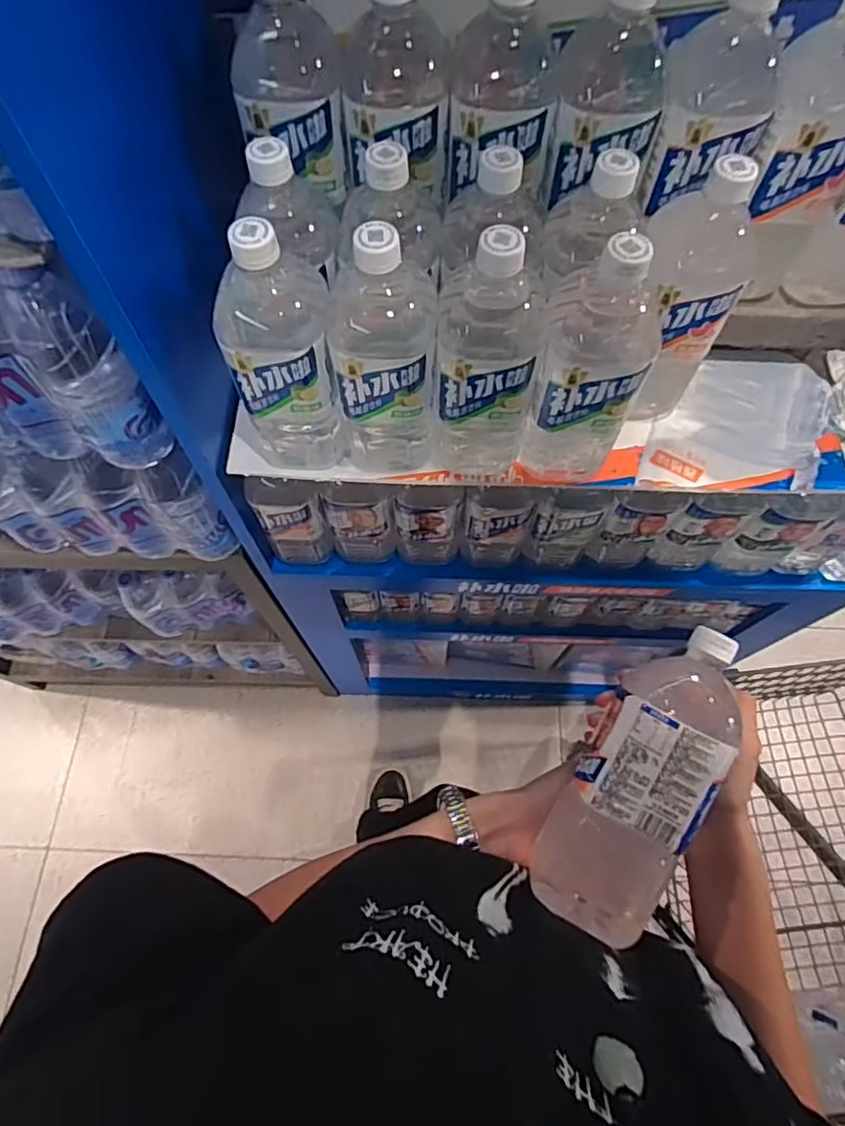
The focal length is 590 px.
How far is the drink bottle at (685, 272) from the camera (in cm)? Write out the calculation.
Edges: (749, 157), (629, 419)
Actual size ≈ 24.4 cm
Size in pixels = √((749 - 629)² + (419 - 157)²) = 288 px
Depth = focal length × actual size / size in pixels = 590 × 24.4 / 288 = 50.0 cm
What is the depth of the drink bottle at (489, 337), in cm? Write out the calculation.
Edges: (491, 226), (489, 482)
Actual size ≈ 20.7 cm
Size in pixels = √((491 - 489)² + (482 - 226)²) = 256 px
Depth = focal length × actual size / size in pixels = 590 × 20.7 / 256 = 47.7 cm
